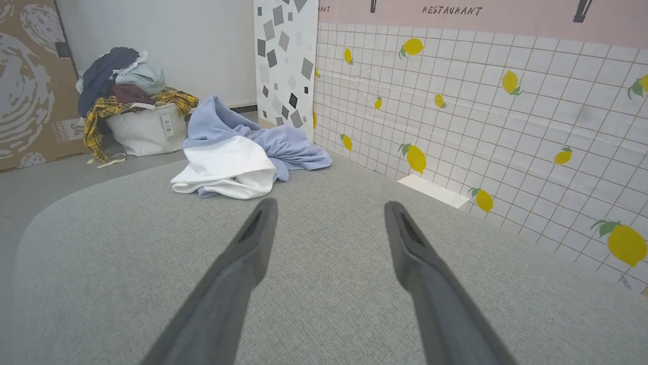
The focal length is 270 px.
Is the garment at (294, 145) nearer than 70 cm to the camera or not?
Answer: yes
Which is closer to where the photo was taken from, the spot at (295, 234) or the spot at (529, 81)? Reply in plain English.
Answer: The nearer one is the spot at (295, 234).
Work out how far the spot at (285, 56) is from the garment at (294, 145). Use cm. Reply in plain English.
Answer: Straight line: 103.9 cm.
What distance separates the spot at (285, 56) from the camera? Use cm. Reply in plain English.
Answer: The spot at (285, 56) sits about 134.1 cm away.
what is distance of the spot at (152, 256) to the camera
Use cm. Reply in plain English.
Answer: Estimated at 29.0 cm.
